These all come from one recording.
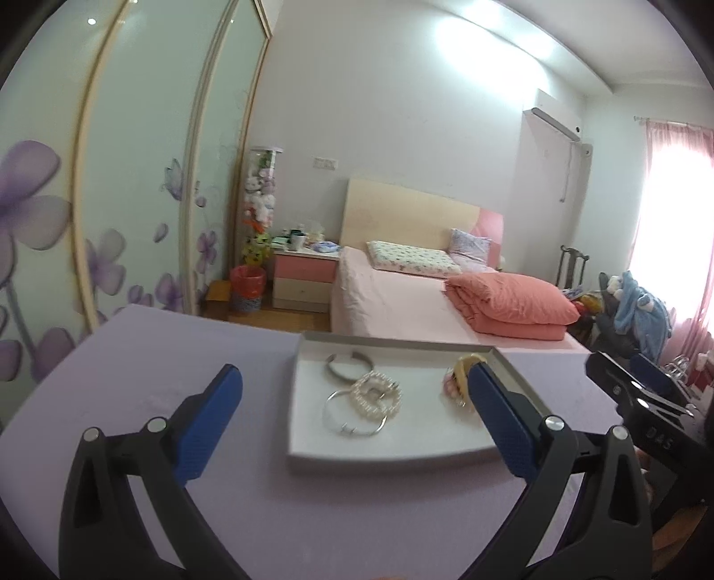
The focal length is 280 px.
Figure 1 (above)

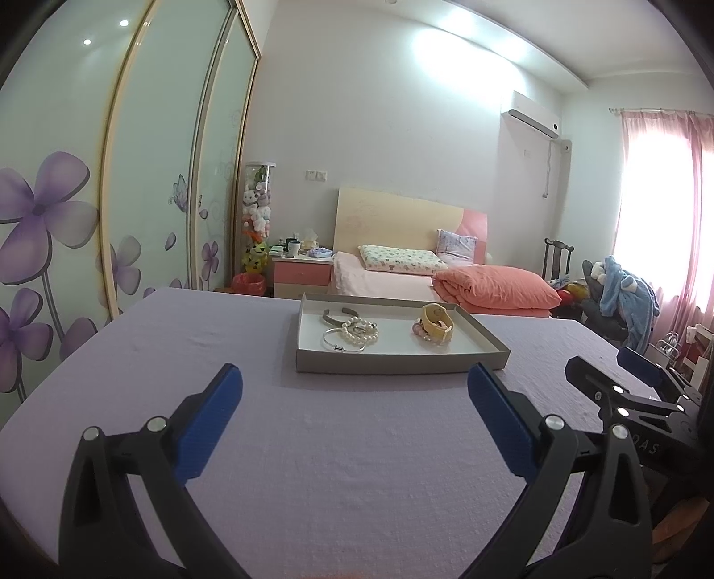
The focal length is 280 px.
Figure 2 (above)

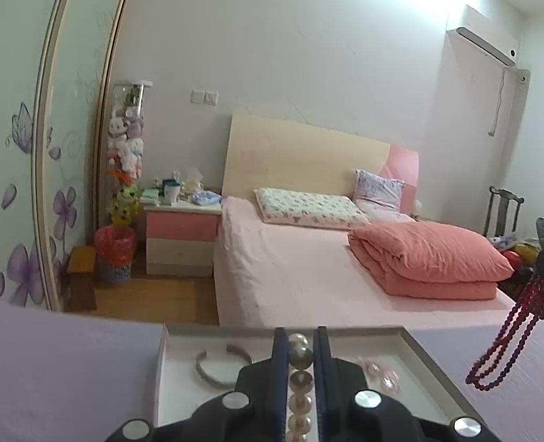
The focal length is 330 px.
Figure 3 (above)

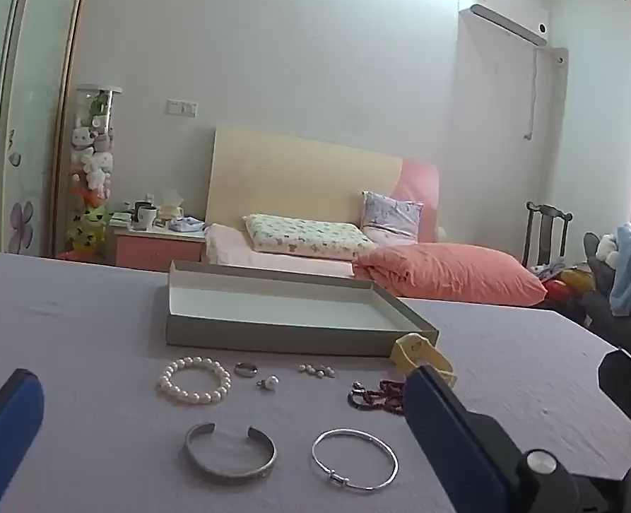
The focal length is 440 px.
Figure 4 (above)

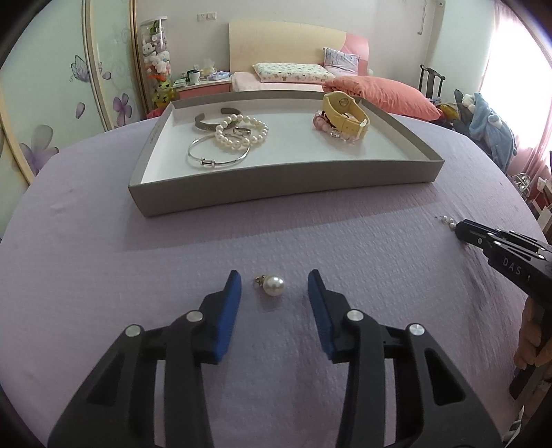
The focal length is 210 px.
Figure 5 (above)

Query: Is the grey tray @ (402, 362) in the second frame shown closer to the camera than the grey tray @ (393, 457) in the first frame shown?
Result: no
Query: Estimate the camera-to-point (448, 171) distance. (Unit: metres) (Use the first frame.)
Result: 2.14 metres
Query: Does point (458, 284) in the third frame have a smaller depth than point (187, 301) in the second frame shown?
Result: no
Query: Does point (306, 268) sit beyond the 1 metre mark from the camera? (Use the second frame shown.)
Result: yes
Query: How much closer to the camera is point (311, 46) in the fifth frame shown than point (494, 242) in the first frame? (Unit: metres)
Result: 0.82 metres
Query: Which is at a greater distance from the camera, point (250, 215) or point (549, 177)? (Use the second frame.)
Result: point (549, 177)
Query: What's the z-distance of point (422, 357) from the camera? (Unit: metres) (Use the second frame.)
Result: 0.35 metres
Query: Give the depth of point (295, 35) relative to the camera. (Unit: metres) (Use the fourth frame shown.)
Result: 2.40 metres
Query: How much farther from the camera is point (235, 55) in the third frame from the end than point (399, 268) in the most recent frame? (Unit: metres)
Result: 1.86 metres
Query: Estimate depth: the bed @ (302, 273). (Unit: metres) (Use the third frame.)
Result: 1.32 metres
